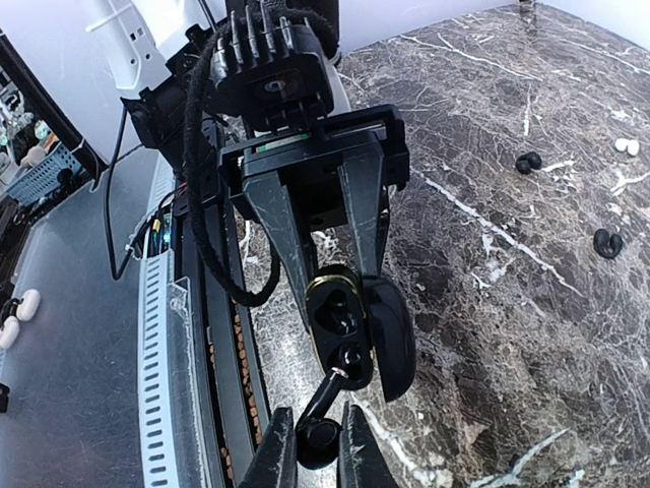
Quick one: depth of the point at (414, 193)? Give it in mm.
310 mm
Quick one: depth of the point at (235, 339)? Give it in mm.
283 mm
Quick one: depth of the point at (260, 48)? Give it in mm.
93 mm
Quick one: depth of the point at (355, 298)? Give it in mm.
130 mm
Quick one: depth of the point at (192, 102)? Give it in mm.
116 mm
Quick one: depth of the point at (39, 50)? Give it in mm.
416 mm
